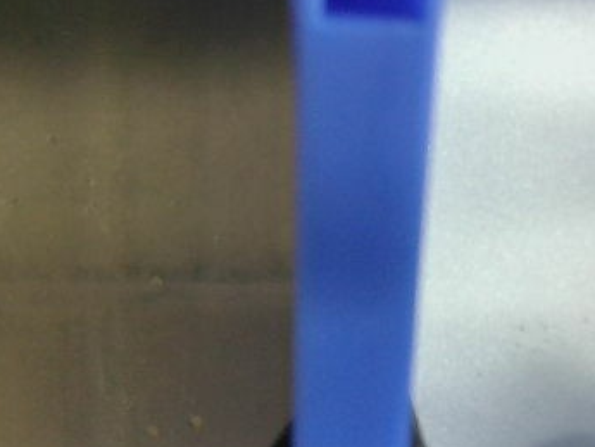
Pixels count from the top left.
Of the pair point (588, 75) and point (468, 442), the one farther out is point (468, 442).
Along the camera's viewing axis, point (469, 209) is 19 cm out.
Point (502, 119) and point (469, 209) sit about 2 cm from each other.
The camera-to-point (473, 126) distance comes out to 18 cm.
